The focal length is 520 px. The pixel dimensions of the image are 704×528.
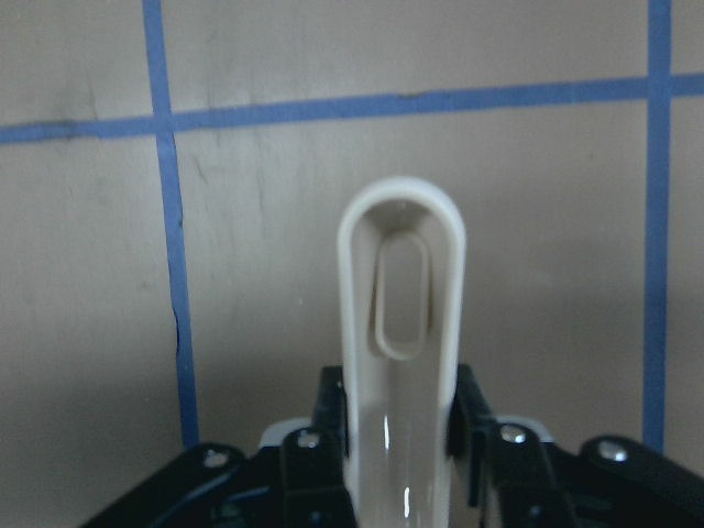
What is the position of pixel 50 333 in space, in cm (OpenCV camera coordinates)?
(-17.5, 4.0, 28.9)

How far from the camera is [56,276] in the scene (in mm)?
284

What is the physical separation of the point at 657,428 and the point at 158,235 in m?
0.27

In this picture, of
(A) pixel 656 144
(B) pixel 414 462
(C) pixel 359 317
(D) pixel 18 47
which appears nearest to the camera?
(C) pixel 359 317

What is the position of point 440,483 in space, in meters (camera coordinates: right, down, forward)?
(0.022, 0.060, 0.140)

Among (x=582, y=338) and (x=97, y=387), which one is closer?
(x=582, y=338)

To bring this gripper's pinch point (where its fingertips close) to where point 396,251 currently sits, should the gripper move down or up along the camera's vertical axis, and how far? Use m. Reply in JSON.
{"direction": "up", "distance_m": 0.044}

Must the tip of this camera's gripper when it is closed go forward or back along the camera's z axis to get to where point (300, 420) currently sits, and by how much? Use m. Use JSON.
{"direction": "back", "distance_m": 0.038}

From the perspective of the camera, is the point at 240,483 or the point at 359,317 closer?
the point at 240,483

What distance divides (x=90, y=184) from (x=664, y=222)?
288mm

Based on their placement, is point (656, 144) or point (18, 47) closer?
point (656, 144)

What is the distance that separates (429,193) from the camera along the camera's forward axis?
6.88 inches

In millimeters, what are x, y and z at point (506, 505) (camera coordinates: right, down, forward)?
(23, 38, 80)

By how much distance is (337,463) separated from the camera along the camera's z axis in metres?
0.10

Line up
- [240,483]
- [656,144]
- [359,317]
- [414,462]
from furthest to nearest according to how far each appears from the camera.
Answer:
[656,144] > [414,462] > [359,317] > [240,483]

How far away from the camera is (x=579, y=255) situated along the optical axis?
243 millimetres

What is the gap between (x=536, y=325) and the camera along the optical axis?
0.25 metres

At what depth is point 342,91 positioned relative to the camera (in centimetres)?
25.1

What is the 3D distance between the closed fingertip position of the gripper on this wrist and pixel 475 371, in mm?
108

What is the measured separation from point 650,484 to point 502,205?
169 millimetres

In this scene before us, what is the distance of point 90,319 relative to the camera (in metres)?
0.28

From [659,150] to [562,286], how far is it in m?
0.07

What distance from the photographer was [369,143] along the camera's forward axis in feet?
0.83

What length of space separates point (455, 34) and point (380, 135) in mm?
58

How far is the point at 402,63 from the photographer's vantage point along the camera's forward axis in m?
0.24

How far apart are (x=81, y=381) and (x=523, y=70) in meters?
0.28

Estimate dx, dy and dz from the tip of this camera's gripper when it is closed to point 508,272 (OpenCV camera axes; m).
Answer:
(0.060, -0.034, 0.089)
